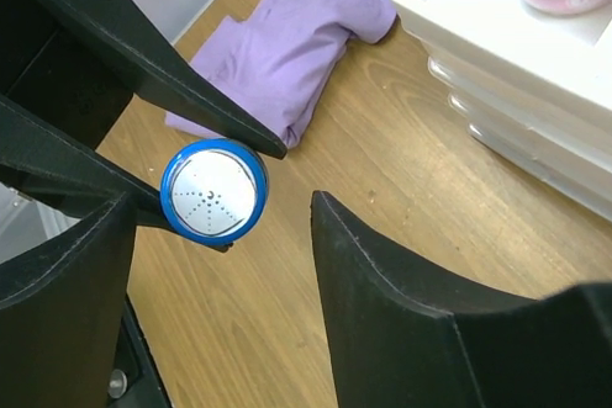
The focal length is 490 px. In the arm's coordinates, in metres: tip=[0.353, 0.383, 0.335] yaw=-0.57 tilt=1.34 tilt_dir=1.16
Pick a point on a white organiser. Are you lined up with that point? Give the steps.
White organiser: at (547, 80)
Going straight down, the gripper lands at: (221, 203)
Gap right in the picture ~ 0.096 m
Gap up in the picture ~ 0.058 m
Picture right, in the arm's axes = (cos(yaw), sin(yaw)) = (cos(-0.57), sin(-0.57)) = (0.842, -0.540)
Picture up, in the arm's axes = (-sin(yaw), cos(yaw)) = (0.540, 0.842)
Move = gap right * picture right + gap up * picture up = 0.096 * (0.842, -0.540) + 0.058 * (0.540, 0.842) = (0.112, -0.003) m
Goal = tip + move = (0.353, 0.383) + (0.112, -0.003) = (0.465, 0.380) m
Length of the move = sqrt(0.112**2 + (-0.003)**2) = 0.112 m
Lined up (within 0.02 m)? 0.112 >= 0.02, so no
